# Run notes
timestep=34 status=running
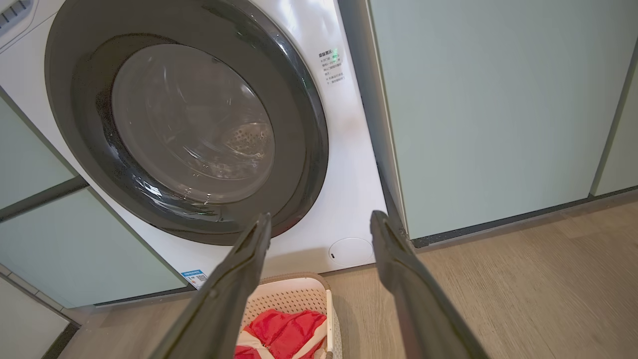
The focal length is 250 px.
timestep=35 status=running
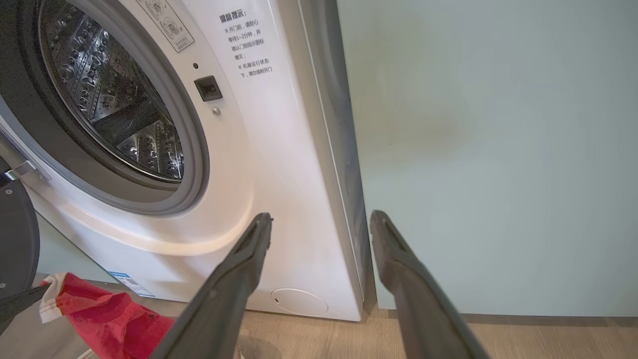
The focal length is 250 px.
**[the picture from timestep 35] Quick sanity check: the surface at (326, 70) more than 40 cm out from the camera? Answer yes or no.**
no

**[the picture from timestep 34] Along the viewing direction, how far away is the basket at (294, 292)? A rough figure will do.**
Measured from the camera, the basket at (294, 292) is 57 cm away.

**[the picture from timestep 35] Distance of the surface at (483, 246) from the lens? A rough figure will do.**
The camera is separated from the surface at (483, 246) by 29 cm.

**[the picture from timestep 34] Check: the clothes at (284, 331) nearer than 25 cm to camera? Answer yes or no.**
no

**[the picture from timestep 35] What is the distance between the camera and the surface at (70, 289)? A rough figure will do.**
The surface at (70, 289) lies at roughly 28 cm from the camera.

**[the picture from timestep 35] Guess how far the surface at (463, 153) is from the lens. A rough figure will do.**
The camera sees the surface at (463, 153) at a depth of 22 cm.

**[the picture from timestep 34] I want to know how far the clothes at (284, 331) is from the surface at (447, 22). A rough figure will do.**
From the clothes at (284, 331) to the surface at (447, 22) it is 65 cm.

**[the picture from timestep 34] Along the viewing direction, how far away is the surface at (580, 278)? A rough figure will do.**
The range from the camera to the surface at (580, 278) is 48 cm.

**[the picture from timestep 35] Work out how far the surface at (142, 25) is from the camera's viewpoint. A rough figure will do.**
The picture puts the surface at (142, 25) at a depth of 22 cm.

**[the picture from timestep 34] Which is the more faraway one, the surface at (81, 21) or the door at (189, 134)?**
Depth comparison of the surface at (81, 21) and the door at (189, 134): the farther is the door at (189, 134).

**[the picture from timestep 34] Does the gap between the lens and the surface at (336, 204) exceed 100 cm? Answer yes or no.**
no

